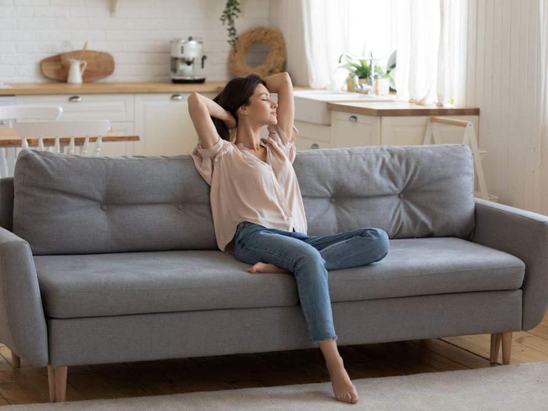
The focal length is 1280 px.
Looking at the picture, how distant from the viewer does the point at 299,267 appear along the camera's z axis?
4033 mm

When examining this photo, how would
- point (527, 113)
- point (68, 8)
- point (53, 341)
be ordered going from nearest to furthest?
point (53, 341) → point (527, 113) → point (68, 8)

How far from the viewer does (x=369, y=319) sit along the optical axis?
4271 mm

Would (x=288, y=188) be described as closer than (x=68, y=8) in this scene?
Yes

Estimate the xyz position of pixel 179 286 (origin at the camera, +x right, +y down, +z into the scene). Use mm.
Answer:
(-292, 250, 3932)

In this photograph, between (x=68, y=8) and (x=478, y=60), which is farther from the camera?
(x=68, y=8)

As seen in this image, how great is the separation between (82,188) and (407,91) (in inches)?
144

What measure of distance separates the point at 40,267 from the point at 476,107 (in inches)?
131

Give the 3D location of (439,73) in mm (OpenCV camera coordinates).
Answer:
(908, -723, 7017)

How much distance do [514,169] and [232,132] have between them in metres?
1.92

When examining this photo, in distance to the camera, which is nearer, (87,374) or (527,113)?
(87,374)

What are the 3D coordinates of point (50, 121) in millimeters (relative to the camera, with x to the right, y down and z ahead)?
(-1036, -389, 5935)

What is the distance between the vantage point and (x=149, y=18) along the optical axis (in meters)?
9.93

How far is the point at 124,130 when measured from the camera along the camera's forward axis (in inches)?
361

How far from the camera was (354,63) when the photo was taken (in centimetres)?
867

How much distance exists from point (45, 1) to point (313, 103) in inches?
107

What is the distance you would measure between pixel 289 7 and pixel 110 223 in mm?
5530

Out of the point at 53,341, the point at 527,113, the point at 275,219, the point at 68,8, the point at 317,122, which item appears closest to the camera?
the point at 53,341

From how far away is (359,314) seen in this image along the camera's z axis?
425 cm

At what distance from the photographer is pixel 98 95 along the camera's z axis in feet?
29.5

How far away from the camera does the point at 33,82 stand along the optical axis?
31.4 ft

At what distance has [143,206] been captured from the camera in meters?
4.60

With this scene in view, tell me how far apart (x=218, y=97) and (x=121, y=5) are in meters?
4.94
